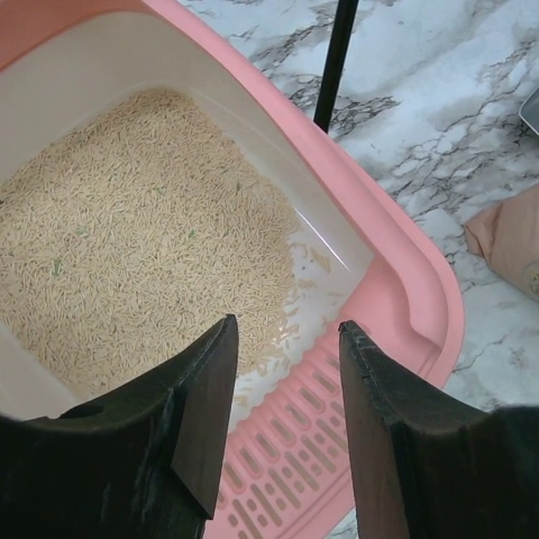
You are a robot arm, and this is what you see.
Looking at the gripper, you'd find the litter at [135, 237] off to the left in this shot.
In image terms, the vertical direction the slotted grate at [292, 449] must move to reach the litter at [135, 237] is up.
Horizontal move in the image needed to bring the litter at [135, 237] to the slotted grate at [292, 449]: right.
